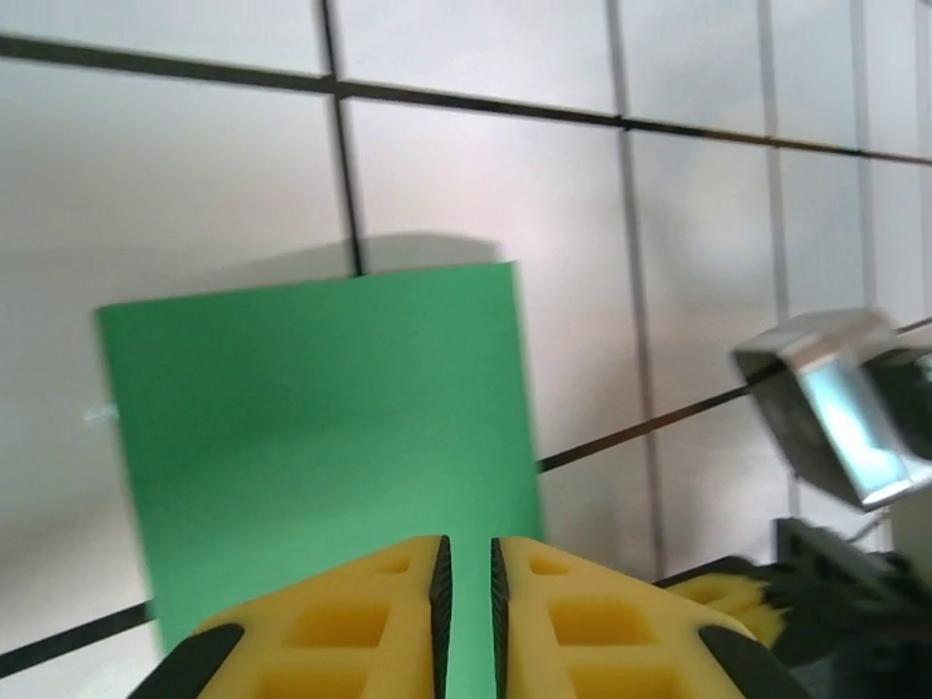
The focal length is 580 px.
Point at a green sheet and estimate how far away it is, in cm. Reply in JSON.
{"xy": [309, 425], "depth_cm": 12.4}
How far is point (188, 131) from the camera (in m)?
0.110
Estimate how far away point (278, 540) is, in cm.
12.0
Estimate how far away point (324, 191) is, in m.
0.126
